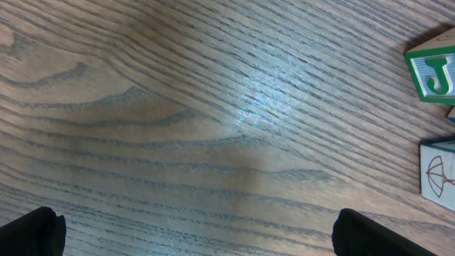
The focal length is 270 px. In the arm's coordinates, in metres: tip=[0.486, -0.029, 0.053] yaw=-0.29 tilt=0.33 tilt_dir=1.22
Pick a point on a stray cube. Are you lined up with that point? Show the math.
Stray cube: at (430, 57)
Where the gripper would land: (185, 175)
Offset right in the image ≈ 0.115 m
Offset up in the image ≈ 0.063 m
Image right, in the arm's axes = (cos(yaw), sin(yaw)) = (cos(-0.29), sin(-0.29)) = (0.958, -0.286)
Image up, in the arm's axes = (-sin(yaw), cos(yaw)) = (0.286, 0.958)
Move = offset right × image right + offset up × image up = 0.115 × (0.958, -0.286) + 0.063 × (0.286, 0.958) = (0.128, 0.027) m
New position = tip + move = (0.486, -0.029) + (0.128, 0.027) = (0.614, -0.002) m
Length of the move = √(0.128² + 0.027²) = 0.131 m
Lined up (within 0.02 m)? 0.131 ≥ 0.02, so no
